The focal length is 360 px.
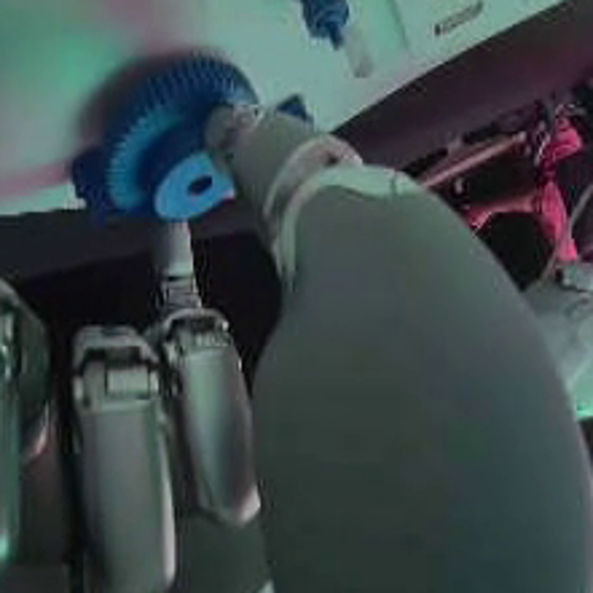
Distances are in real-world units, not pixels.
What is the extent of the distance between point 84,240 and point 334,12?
21.8 cm

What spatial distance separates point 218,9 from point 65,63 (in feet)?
0.151

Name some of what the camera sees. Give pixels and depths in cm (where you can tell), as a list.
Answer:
- gear (165, 146)
- small blue peg (323, 1): 9.5 cm

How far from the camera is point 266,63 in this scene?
0.444 ft

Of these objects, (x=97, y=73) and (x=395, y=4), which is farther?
(x=395, y=4)

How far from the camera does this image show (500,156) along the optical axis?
127.0 cm

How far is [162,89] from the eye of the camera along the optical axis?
0.113 metres

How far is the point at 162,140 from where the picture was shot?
5.02 inches

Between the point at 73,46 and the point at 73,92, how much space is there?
1.8 centimetres

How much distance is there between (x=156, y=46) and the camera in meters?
0.095

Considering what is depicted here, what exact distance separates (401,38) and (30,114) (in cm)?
16.1

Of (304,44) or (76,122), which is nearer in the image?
(76,122)

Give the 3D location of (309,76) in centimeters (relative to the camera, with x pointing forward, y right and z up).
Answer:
(16.2, 0.7, 8.4)

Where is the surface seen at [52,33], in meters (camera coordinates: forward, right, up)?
(0.069, -0.059, 0.053)

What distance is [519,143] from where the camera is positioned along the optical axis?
3.924 feet

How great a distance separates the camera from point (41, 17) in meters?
0.062

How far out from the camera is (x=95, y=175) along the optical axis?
123 mm

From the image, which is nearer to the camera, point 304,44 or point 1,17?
point 1,17
